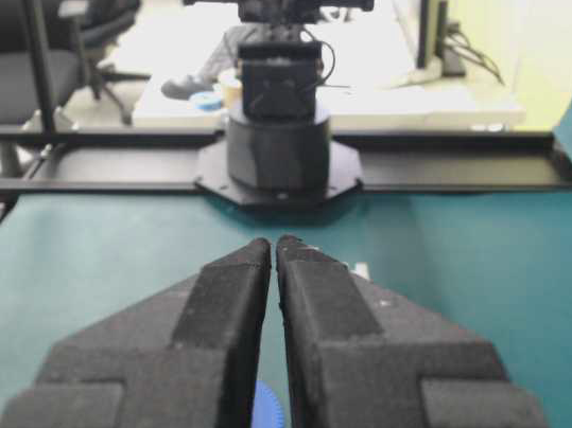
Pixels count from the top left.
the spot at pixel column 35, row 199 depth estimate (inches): 30.9
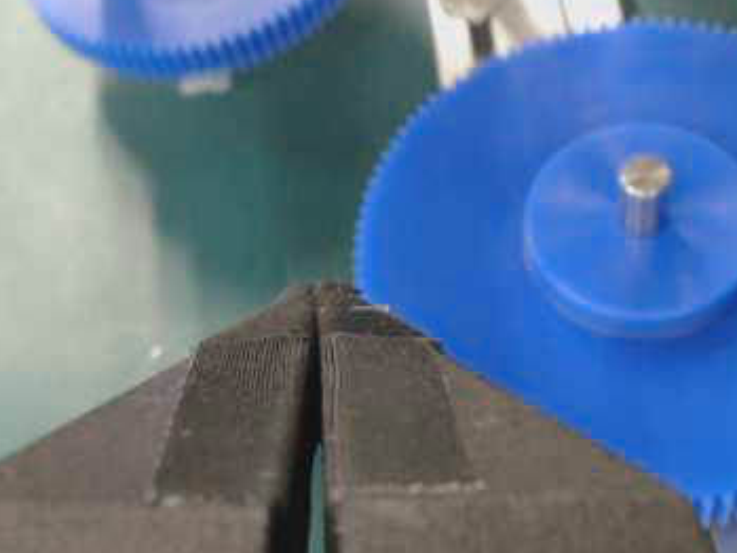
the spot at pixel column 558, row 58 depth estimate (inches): 15.0
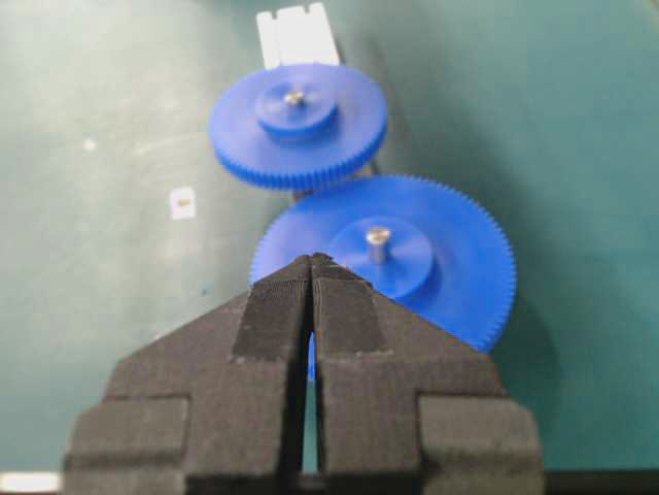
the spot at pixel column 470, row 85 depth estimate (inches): 21.1
